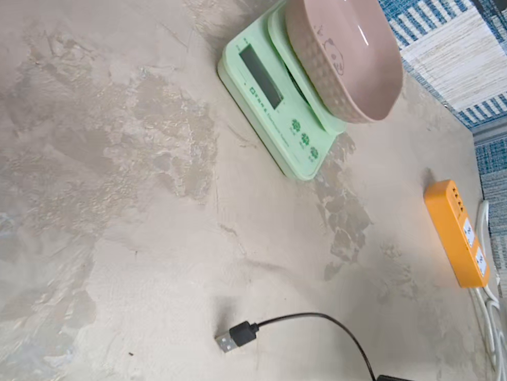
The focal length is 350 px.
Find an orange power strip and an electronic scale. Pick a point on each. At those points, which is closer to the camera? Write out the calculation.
Orange power strip: at (444, 203), depth ≈ 49.1 cm
Electronic scale: at (262, 74), depth ≈ 29.4 cm
Compare the depths: 29.4 < 49.1
Closer: electronic scale
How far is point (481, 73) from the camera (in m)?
0.616
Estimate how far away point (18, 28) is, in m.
0.198
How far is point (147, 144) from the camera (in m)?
0.235
